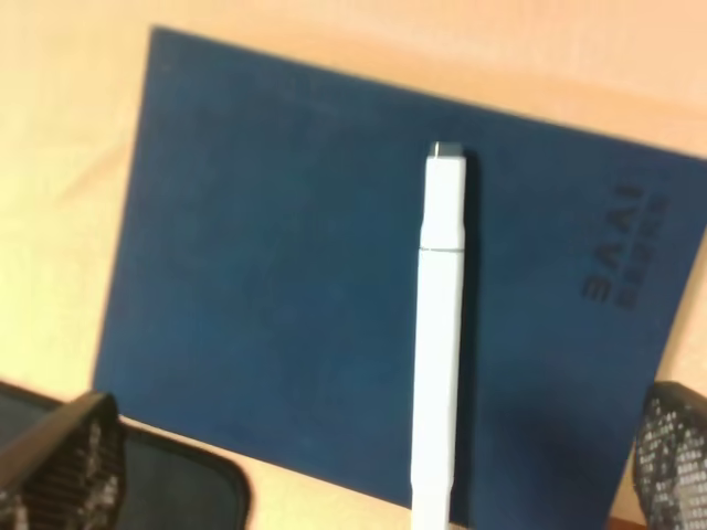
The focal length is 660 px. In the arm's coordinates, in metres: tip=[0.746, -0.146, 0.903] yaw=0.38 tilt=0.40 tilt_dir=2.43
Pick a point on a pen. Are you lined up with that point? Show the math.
Pen: at (440, 331)
Where the gripper would land: (426, 342)
Gap right in the picture ≈ 0.005 m
Gap up in the picture ≈ 0.004 m
Picture right, in the arm's axes = (cos(yaw), sin(yaw)) = (cos(0.38), sin(0.38)) = (0.929, 0.371)
Picture up, in the arm's axes = (-sin(yaw), cos(yaw)) = (-0.371, 0.929)
Move = gap right × picture right + gap up × picture up = 0.005 × (0.929, 0.371) + 0.004 × (-0.371, 0.929) = (0.003, 0.006) m
New position = tip + move = (0.746, -0.146) + (0.003, 0.006) = (0.749, -0.140) m
Distance to move = √(0.003² + 0.006²) = 0.007 m
Lined up (within 0.02 m)? 0.007 < 0.02, so yes
